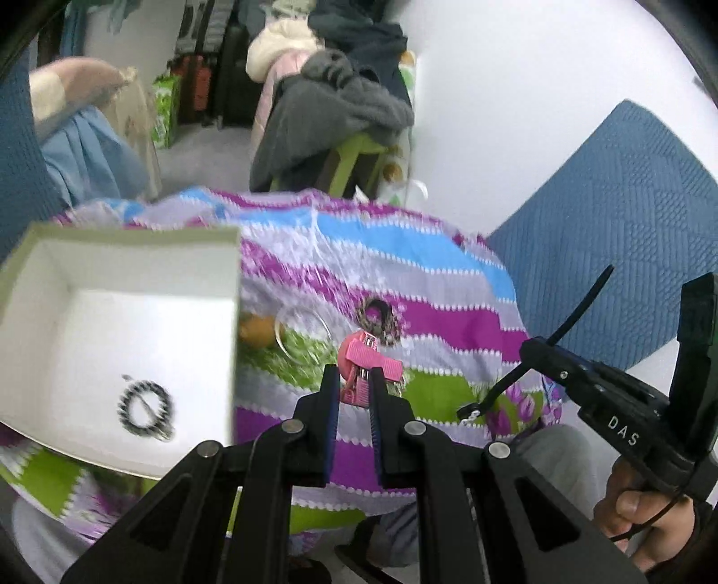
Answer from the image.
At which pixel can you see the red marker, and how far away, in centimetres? I can't tell, because I don't see any red marker.
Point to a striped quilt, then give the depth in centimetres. (448, 324), 37 centimeters
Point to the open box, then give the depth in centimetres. (134, 237), 16 centimeters
